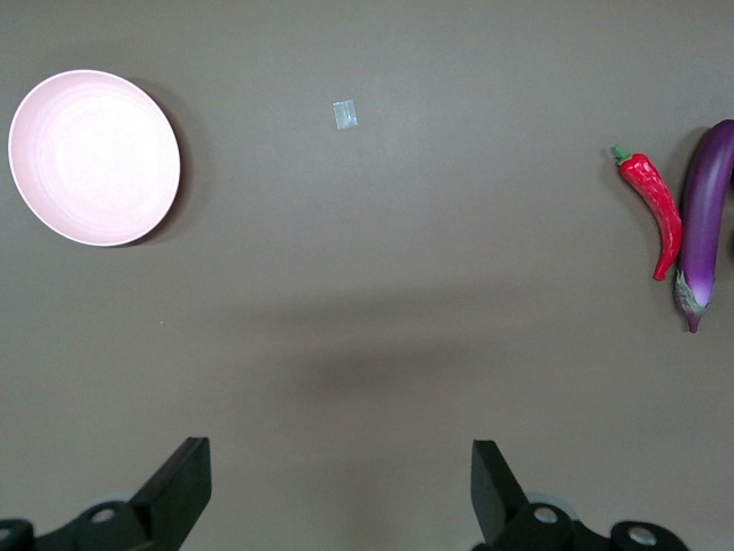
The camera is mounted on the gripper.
> Is the breadth of the pink plate smaller than 12 cm?
[A] No
[B] Yes
[A]
> What depth would a depth sensor at the camera report for the chili?
[A] 32.8 cm
[B] 52.3 cm
[B]
